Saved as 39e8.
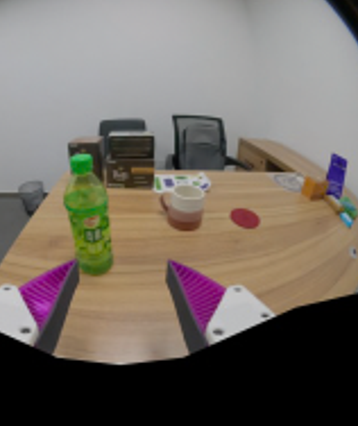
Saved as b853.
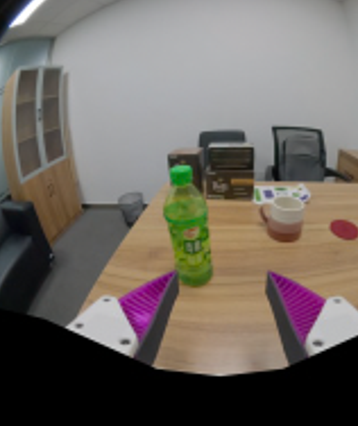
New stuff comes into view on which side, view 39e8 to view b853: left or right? left
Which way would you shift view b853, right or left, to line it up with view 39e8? left
